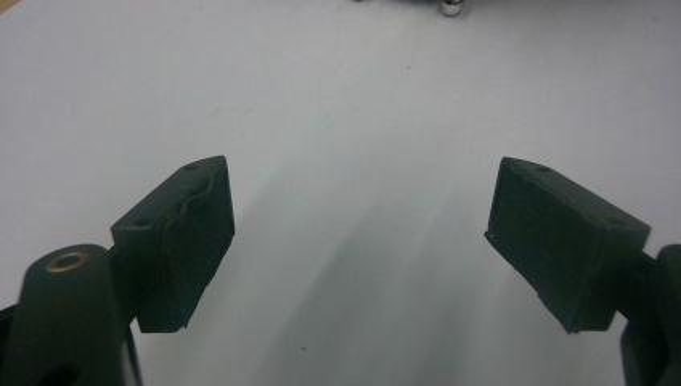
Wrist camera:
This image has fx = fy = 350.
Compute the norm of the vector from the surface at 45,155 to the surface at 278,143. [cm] 13 cm
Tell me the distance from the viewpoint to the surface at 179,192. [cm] 8 cm
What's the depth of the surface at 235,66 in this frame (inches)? 8 in
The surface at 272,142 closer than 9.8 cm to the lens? No
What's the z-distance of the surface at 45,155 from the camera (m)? 0.19 m
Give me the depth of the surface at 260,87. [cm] 19 cm
